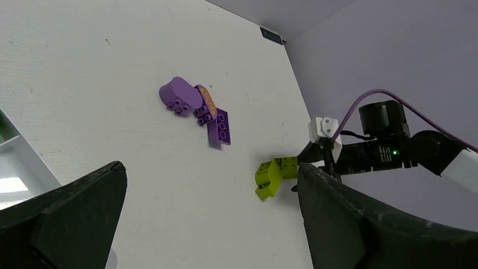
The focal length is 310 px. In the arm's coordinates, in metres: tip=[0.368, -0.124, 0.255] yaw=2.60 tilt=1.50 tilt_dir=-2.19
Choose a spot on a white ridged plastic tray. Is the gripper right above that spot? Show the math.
White ridged plastic tray: pixel (12, 175)
Spot straight below the gripper: (35, 249)
Error right in the picture ≈ -0.044 m
Error up in the picture ≈ 0.061 m
Picture right, in the arm's axes = (cos(yaw), sin(yaw)) = (cos(2.60), sin(2.60)) = (-0.857, 0.516)
Picture up, in the arm's axes = (-sin(yaw), cos(yaw)) = (-0.516, -0.857)
Move = error right × picture right + error up × picture up = -0.044 × (-0.857, 0.516) + 0.061 × (-0.516, -0.857) = (0.006, -0.075) m
Goal = tip + move = (0.368, -0.124) + (0.006, -0.075) = (0.374, -0.199) m
Length of the move = √(0.006² + (-0.075)²) = 0.075 m
Lined up (within 0.02 m)? 0.075 ≥ 0.02, so no
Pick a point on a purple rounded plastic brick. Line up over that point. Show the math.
Purple rounded plastic brick: pixel (181, 97)
Spot straight below the gripper: (35, 249)
Error right in the picture ≈ 0.119 m
Error up in the picture ≈ 0.234 m
Picture right, in the arm's axes = (cos(yaw), sin(yaw)) = (cos(2.60), sin(2.60)) = (-0.857, 0.516)
Picture up, in the arm's axes = (-sin(yaw), cos(yaw)) = (-0.516, -0.857)
Move = error right × picture right + error up × picture up = 0.119 × (-0.857, 0.516) + 0.234 × (-0.516, -0.857) = (-0.223, -0.139) m
Goal = tip + move = (0.368, -0.124) + (-0.223, -0.139) = (0.145, -0.263) m
Length of the move = √((-0.223)² + (-0.139)²) = 0.263 m
Lined up to begin with (within 0.02 m)? 0.263 ≥ 0.02, so no
